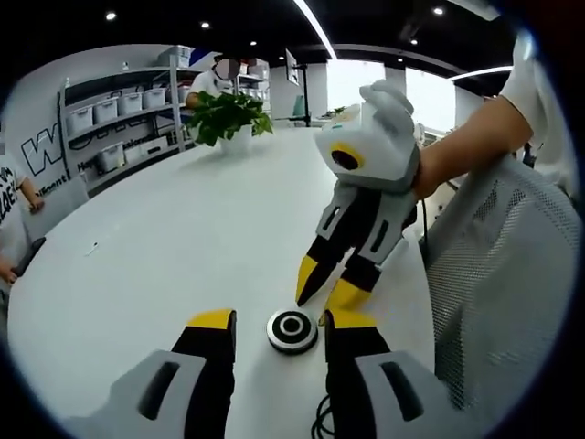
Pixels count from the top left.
is the spot at pixel 223,349 nearer to camera compared to the spot at pixel 334,221
Answer: yes
How much distance separates the camera from the spot at pixel 408,165?
Answer: 11.8 cm
From the camera, how far is the spot at pixel 166,108?
Answer: 164.7 cm
How far is the spot at pixel 166,108 to the spot at pixel 408,165?
Answer: 254.1 cm
Which one's nearer, the spot at pixel 200,200 or the spot at pixel 400,202?
Answer: the spot at pixel 400,202
Along the viewing direction, how far away is the spot at pixel 161,306?
Answer: 17.5 cm
